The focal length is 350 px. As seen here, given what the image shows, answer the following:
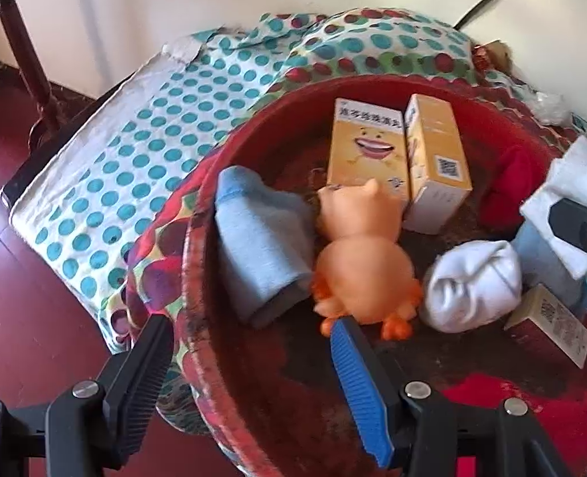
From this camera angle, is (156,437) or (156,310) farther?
(156,437)

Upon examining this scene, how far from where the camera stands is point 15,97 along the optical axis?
1152 millimetres

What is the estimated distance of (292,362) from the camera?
0.575 ft

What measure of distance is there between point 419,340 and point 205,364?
12.3 cm

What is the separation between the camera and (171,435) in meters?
0.66

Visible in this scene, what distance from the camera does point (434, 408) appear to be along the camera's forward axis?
7.1 cm

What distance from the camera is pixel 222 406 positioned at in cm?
12.5

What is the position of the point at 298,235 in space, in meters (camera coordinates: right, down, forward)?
(0.003, -0.001, 0.172)

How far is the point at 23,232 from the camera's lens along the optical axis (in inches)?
13.96

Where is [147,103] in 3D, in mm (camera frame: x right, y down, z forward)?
(-227, -214, 489)

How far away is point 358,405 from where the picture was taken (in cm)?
8.8

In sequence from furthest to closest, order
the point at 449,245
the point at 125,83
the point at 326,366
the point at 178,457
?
1. the point at 178,457
2. the point at 125,83
3. the point at 449,245
4. the point at 326,366

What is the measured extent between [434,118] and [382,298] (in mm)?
133

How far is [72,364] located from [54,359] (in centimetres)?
5.6

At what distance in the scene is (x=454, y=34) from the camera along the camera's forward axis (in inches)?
14.72

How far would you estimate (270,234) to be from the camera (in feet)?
0.51

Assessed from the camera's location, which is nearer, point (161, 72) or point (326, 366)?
point (326, 366)

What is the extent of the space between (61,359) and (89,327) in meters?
0.11

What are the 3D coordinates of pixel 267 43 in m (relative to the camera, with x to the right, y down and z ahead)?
(-0.036, -0.320, 0.510)

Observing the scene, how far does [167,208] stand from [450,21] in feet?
1.49

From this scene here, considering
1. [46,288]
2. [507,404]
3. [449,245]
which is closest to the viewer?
[507,404]

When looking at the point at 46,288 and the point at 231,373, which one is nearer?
the point at 231,373

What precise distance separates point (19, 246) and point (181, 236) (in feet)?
3.14
